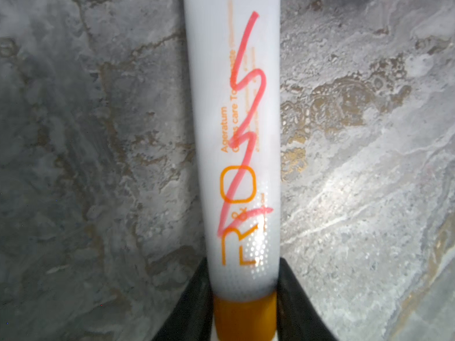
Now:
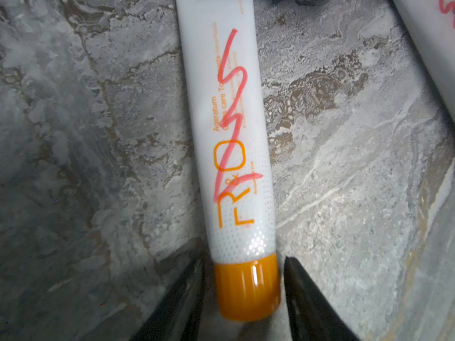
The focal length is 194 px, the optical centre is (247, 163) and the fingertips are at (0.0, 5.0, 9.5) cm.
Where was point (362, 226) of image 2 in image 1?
[363, 260]
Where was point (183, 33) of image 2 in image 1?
[190, 16]
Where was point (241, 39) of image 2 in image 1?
[263, 29]
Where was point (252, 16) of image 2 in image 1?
out of view
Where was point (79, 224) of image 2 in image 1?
[75, 216]
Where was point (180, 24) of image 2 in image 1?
[185, 2]
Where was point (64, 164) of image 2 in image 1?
[61, 153]
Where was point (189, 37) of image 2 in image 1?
[197, 21]
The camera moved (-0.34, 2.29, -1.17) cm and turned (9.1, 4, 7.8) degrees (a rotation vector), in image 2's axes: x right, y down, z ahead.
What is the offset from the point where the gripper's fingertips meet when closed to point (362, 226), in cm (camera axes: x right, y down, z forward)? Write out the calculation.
Same point in image 1: (363, 260)
Lens distortion: small
Corrected for the turn = (363, 260) rotated by (-9.1, -4, -7.8) degrees = (369, 279)
Disparity in y = 279 - 226 = 53 px
Pixels from centre = 279 - 163 = 116 px
Depth = (focal length * move down - pixels from centre * move ahead) / disparity = (194 * 2.29 - 116 * (-1.17)) / 53 = (444.26 - (-135.72)) / 53 = 579.98 / 53 = 10.9 cm
Right of the camera: about 6.5 cm
Down from the camera: about 3.3 cm
From the fingertips = (right, down, depth) - fingertips = (6.5, 3.3, 10.9) - (0.0, 5.0, 9.5) = (6.5, -1.7, 1.4) cm
Between the fingers? no
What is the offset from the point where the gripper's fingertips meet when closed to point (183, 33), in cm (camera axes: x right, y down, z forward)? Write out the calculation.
Same point in image 1: (190, 16)
Lens distortion: small
Corrected for the turn = (190, 16) rotated by (-9.1, -4, -7.8) degrees = (165, 66)
Disparity in y = 66 - 33 = 33 px
Pixels from centre = 66 - 163 = -97 px
Depth = (focal length * move down - pixels from centre * move ahead) / disparity = (194 * 2.29 - (-97) * (-1.17)) / 33 = (444.26 - 113.49) / 33 = 330.77 / 33 = 10.0 cm
Right of the camera: about -3.3 cm
Down from the camera: about -6.2 cm
From the fingertips = (right, down, depth) - fingertips = (-3.3, -6.2, 10.0) - (0.0, 5.0, 9.5) = (-3.3, -11.2, 0.5) cm
Between the fingers? no
